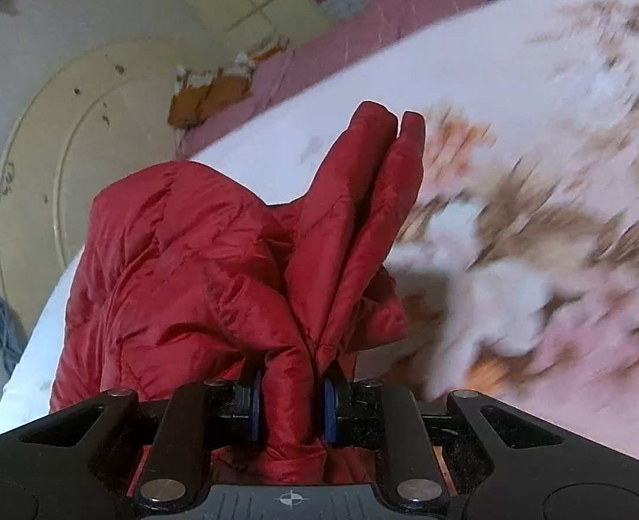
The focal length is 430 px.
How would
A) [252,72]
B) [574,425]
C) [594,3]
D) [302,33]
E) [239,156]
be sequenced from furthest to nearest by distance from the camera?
[302,33]
[252,72]
[239,156]
[594,3]
[574,425]

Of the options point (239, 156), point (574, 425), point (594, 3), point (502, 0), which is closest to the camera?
point (574, 425)

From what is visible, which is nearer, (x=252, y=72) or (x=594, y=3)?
(x=594, y=3)

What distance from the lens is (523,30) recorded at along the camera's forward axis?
41.1 centimetres

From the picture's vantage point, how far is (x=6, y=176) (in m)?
1.073

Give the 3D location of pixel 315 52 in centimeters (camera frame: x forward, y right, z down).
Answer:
(166.4, -0.9, -85.0)

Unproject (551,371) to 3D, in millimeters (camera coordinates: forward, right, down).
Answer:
(207, 125, 58)

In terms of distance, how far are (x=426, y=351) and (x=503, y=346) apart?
0.050 meters

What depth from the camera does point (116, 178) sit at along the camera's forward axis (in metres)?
1.441

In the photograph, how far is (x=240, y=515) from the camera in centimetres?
5.6

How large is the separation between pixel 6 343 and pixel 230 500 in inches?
48.81

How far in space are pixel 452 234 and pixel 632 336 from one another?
15.4 centimetres

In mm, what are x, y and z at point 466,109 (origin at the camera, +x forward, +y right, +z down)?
(390, 143, -144)

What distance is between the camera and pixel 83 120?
136.9 centimetres

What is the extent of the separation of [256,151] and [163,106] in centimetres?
136.1

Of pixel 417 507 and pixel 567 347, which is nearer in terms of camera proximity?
pixel 417 507

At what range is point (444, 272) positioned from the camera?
0.296 meters

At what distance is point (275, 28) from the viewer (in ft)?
7.509

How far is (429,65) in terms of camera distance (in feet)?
1.564

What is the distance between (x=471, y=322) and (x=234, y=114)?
1.569 meters

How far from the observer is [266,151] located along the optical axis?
23.06 inches

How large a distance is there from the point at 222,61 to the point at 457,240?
225.0 centimetres

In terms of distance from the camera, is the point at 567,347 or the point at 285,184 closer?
the point at 567,347
